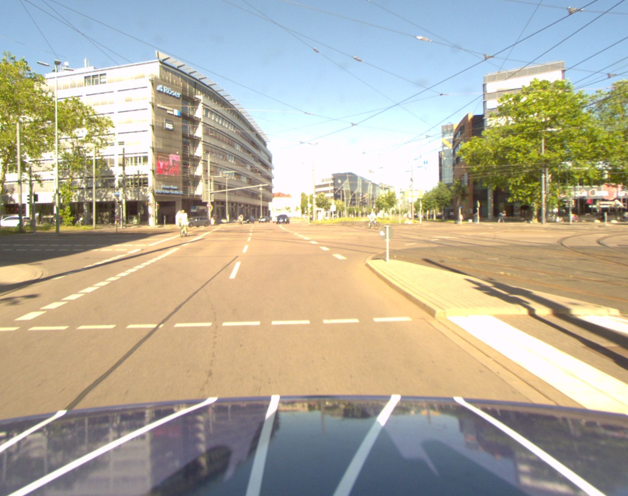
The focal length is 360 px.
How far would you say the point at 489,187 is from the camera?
231 ft

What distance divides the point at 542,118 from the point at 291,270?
51.3 meters

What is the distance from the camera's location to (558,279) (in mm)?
9158

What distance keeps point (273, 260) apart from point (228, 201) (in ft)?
188

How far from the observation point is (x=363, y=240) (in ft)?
67.0

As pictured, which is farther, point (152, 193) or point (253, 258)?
point (152, 193)

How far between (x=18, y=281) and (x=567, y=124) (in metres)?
59.8

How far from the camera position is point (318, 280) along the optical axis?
8989 millimetres

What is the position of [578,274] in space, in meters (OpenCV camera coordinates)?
(6.46, 0.62, 9.76)

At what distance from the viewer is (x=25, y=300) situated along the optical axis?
7.08 metres

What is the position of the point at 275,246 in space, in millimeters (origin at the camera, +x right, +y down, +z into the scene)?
(-2172, -122, 18335)

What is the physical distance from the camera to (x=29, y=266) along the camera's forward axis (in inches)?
465

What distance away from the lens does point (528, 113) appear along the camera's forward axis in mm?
51237

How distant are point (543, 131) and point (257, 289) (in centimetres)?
5970

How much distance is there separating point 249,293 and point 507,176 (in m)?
58.7

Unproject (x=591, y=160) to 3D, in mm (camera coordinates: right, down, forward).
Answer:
(39068, -12778, 55036)

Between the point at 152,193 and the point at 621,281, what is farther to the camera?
the point at 152,193

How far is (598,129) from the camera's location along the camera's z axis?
47.6 metres

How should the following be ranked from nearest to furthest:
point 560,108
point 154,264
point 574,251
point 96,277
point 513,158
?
1. point 96,277
2. point 154,264
3. point 574,251
4. point 560,108
5. point 513,158

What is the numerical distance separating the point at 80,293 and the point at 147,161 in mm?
48930

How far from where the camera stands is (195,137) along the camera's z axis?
57556mm

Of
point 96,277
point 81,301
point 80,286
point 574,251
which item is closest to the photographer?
point 81,301

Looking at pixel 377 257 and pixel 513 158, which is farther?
pixel 513 158
